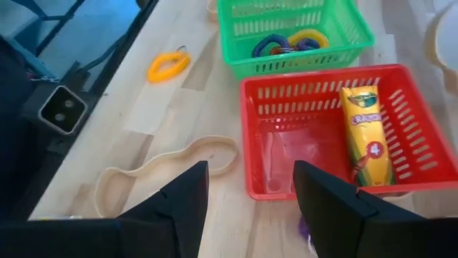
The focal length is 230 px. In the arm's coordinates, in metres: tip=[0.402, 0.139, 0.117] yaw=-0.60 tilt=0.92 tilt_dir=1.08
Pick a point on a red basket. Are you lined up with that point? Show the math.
Red basket: pixel (300, 147)
Spot straight below the gripper: (261, 202)
Gap right in the image ≈ 0.043 m
Gap up in the image ≈ 0.068 m
Image right, in the arm's axes = (cos(yaw), sin(yaw)) = (cos(-0.60), sin(-0.60)) = (0.825, -0.565)
Image up, in the arm's axes = (-sin(yaw), cos(yaw)) = (0.565, 0.825)
Move = gap right × image right + gap up × image up = 0.043 × (0.825, -0.565) + 0.068 × (0.565, 0.825) = (0.074, 0.032) m
Target = tip + move = (0.402, 0.139) + (0.074, 0.032) = (0.476, 0.171) m
Length of the move = √(0.074² + 0.032²) = 0.081 m
Lined up (within 0.02 m)? 0.081 ≥ 0.02, so no
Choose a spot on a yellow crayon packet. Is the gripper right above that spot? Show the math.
Yellow crayon packet: pixel (366, 136)
Spot straight below the gripper: (261, 202)
Gap right in the image ≈ 0.095 m
Gap up in the image ≈ 0.060 m
Image right, in the arm's axes = (cos(yaw), sin(yaw)) = (cos(-0.60), sin(-0.60)) = (0.825, -0.565)
Image up, in the arm's axes = (-sin(yaw), cos(yaw)) = (0.565, 0.825)
Move = gap right × image right + gap up × image up = 0.095 × (0.825, -0.565) + 0.060 × (0.565, 0.825) = (0.112, -0.004) m
Target = tip + move = (0.402, 0.139) + (0.112, -0.004) = (0.514, 0.135) m
Length of the move = √(0.112² + (-0.004)²) = 0.112 m
Lined up (within 0.02 m)? 0.112 ≥ 0.02, so no
